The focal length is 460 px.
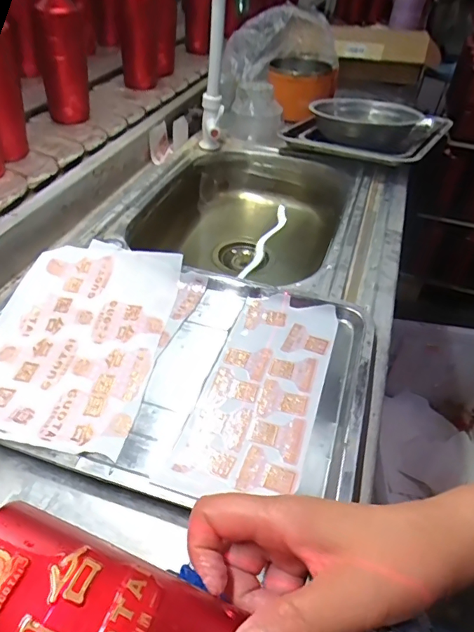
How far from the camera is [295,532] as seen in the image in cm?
21.4

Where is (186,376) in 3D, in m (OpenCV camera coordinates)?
(-0.051, 0.061, 0.453)

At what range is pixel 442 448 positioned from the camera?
127.9 cm

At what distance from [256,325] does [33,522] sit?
344 millimetres

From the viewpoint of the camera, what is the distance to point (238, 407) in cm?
42.4

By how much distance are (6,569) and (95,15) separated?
1.494 meters

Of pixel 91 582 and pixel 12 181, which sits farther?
pixel 12 181

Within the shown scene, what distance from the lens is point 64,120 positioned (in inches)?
34.92

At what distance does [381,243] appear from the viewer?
0.680m

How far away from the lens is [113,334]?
0.490 m

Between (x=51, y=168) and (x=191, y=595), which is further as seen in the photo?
(x=51, y=168)

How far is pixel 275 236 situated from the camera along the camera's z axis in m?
0.803

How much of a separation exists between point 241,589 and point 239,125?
92.1cm

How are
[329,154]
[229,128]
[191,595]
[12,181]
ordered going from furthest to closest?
[229,128] → [329,154] → [12,181] → [191,595]

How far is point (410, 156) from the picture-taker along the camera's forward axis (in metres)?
0.874

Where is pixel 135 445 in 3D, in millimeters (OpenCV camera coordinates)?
(-87, 110, 382)

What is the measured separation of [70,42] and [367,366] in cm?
78.0

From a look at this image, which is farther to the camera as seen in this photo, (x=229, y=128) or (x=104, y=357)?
(x=229, y=128)

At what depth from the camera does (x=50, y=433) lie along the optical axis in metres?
0.378

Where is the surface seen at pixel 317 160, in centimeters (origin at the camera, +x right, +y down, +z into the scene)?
(15.3, -29.8, 91.5)

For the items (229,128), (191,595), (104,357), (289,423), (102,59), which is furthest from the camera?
(102,59)

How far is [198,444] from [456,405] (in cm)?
123.5

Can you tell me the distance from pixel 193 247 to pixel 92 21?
81.9 cm
